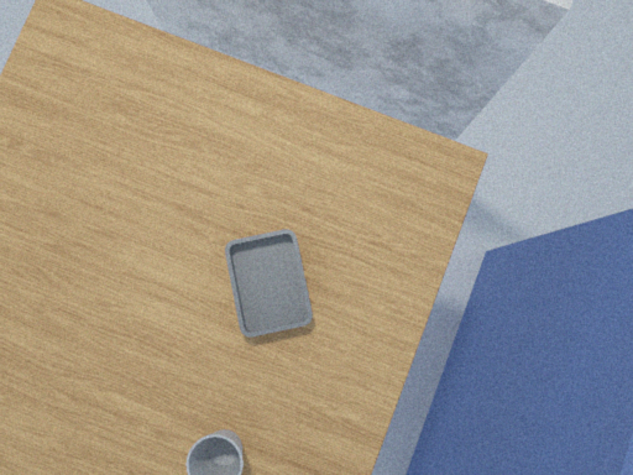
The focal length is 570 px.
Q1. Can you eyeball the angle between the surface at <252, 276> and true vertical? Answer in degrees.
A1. 90

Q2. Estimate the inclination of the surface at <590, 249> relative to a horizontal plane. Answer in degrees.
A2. 90

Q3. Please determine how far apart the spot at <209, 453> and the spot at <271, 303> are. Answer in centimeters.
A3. 24.4

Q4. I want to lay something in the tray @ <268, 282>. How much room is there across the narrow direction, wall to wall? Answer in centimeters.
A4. 9.8

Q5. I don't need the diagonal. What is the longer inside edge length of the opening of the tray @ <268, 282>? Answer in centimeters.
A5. 13.6

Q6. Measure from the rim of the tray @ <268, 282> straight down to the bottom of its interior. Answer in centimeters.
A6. 2.6

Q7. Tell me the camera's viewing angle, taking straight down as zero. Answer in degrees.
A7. 6

